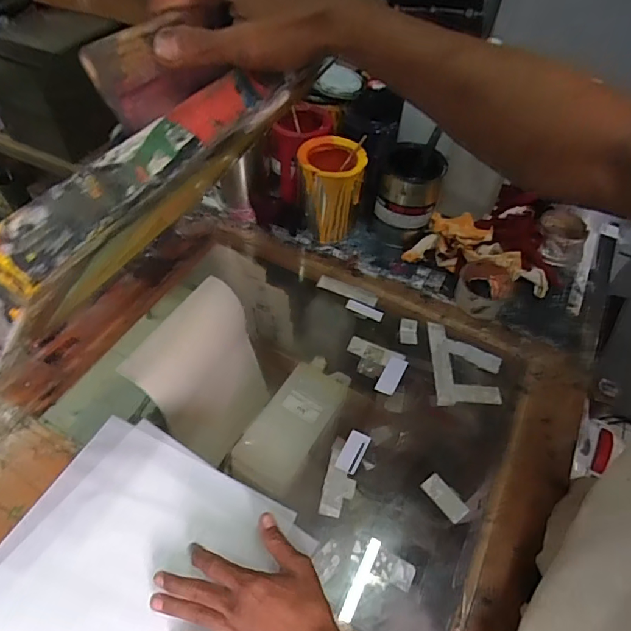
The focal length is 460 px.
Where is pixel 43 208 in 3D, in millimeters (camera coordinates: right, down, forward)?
(-127, -50, 216)

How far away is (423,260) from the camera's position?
30.61 inches

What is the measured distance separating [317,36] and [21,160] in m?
1.422

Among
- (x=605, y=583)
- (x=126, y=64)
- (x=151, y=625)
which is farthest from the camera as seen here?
(x=151, y=625)

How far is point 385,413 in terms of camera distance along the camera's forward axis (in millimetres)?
619

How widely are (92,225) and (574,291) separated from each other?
2.469 feet

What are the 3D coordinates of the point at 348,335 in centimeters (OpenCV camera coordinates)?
(6.8, 4.2, 95.5)

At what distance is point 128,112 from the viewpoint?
0.284m

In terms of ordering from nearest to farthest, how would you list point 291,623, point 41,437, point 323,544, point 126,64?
point 126,64 → point 291,623 → point 323,544 → point 41,437

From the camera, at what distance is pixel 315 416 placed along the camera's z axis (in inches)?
27.45

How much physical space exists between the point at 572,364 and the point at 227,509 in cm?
52.3

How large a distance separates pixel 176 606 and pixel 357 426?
0.279 metres

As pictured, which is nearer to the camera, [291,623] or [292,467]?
[291,623]

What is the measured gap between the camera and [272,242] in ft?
2.615

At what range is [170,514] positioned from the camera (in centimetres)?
52.0

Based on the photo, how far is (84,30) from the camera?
107.0 centimetres

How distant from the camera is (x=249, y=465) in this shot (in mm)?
650

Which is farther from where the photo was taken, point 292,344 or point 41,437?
point 292,344

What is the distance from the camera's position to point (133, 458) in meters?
0.557

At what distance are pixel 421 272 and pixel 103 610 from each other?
0.618m

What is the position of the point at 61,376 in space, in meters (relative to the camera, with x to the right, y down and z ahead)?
(-0.345, 0.083, 0.623)

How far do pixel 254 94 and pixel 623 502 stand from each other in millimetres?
390

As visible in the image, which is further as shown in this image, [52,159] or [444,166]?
[52,159]
